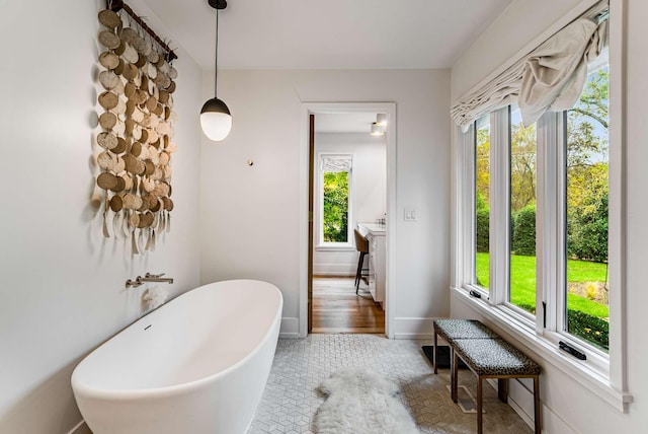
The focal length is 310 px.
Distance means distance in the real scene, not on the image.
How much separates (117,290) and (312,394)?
1343 mm

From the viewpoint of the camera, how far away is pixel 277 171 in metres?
2.91

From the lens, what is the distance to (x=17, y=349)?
3.94ft

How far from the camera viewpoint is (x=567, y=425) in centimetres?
149

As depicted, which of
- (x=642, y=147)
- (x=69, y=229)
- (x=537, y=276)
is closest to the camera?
(x=642, y=147)

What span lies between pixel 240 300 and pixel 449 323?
5.32ft

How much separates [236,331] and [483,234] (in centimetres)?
208

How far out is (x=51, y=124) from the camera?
1339mm

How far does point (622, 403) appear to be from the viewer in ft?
3.91

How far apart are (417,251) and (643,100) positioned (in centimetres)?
195

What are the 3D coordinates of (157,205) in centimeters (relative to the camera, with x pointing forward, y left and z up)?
(207, 111, 8)

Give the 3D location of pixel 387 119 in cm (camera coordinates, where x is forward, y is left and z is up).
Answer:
(293, -60, 92)

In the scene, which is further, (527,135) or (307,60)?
(307,60)

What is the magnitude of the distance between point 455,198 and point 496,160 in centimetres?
65

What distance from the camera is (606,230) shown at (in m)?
1.38

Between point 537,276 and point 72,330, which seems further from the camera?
point 537,276

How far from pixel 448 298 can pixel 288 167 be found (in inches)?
76.5

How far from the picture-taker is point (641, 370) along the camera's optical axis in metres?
1.14

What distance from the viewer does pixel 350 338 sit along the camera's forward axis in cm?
289

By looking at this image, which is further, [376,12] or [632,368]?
[376,12]

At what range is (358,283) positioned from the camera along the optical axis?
15.1 feet

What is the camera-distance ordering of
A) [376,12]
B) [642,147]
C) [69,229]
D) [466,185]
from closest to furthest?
[642,147], [69,229], [376,12], [466,185]

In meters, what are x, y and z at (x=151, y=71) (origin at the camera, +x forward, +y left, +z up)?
(2.00, 1.11, 0.94)
